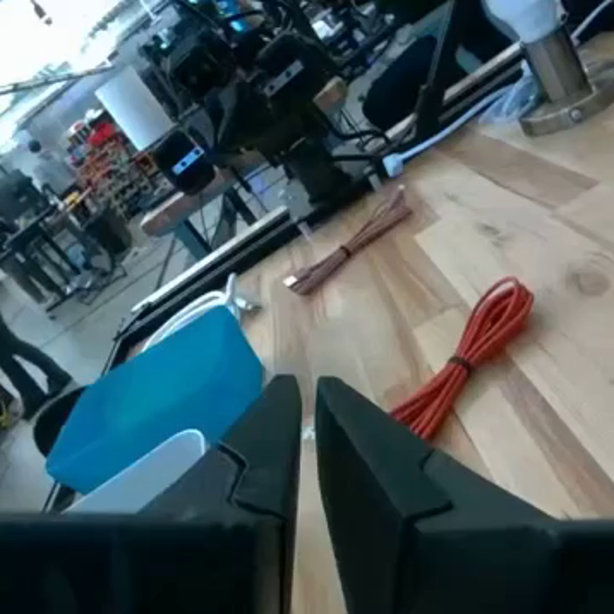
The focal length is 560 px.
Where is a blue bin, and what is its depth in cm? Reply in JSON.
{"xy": [180, 400], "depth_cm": 42.4}
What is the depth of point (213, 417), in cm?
43.4
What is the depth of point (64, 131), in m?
4.993
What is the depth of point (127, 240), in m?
5.606
